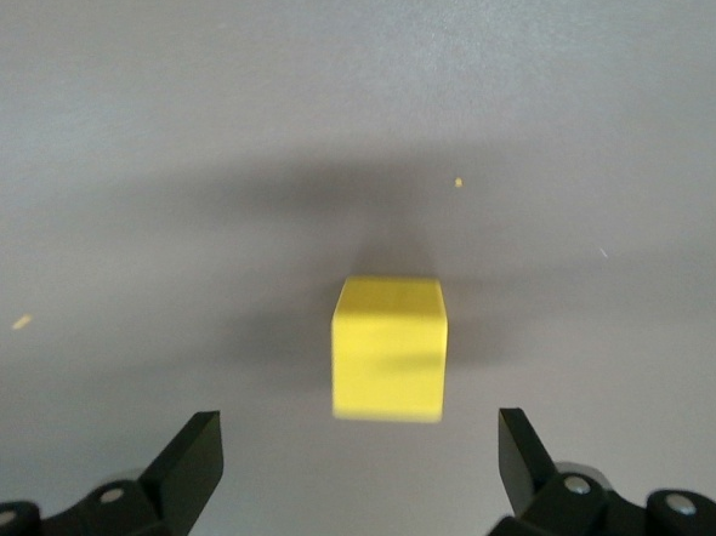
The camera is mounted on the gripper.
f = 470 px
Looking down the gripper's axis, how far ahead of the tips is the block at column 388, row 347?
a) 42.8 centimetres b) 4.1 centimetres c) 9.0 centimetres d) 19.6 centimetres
b)

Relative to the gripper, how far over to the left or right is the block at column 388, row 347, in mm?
right 10 millimetres

